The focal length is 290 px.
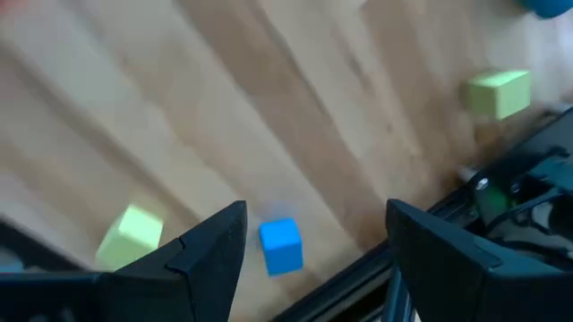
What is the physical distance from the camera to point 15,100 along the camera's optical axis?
17.4cm

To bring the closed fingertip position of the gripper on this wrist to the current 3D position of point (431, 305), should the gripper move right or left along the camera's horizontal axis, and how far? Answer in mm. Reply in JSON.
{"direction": "right", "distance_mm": 28}

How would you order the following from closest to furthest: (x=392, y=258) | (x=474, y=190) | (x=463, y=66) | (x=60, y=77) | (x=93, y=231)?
(x=60, y=77) < (x=93, y=231) < (x=463, y=66) < (x=474, y=190) < (x=392, y=258)

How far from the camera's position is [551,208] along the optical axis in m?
0.241

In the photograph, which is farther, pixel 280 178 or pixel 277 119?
pixel 280 178

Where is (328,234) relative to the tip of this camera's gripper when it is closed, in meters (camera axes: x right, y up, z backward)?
(0.025, -0.051, -0.168)

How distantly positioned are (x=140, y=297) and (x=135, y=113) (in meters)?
0.178

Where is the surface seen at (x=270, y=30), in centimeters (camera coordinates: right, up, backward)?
(-1.3, 8.8, -19.3)

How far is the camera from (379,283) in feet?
0.971

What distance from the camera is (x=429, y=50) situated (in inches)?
8.92

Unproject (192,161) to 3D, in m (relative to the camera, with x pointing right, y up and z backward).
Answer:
(-0.073, 0.001, -0.216)

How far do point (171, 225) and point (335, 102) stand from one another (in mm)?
163

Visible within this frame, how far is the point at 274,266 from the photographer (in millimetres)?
236

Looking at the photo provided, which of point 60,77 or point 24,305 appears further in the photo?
point 60,77

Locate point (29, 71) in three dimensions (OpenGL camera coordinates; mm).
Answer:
(-154, 54, -170)

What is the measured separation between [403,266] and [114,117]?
19.3cm

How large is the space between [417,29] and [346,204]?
0.506 feet

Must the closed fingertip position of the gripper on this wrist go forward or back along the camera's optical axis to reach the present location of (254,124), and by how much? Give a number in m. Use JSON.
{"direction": "forward", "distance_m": 0.107}

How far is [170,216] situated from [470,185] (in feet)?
0.862

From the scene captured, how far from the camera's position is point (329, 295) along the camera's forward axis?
0.966 feet

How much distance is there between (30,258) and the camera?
0.703 feet

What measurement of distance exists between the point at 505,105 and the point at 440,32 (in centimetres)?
7.7

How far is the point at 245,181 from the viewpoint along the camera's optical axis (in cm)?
23.3

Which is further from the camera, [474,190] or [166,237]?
[474,190]

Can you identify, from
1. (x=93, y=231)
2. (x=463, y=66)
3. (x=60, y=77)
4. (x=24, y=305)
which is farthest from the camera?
(x=463, y=66)

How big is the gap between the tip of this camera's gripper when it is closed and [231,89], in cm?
12.7

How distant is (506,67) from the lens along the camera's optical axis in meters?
0.250
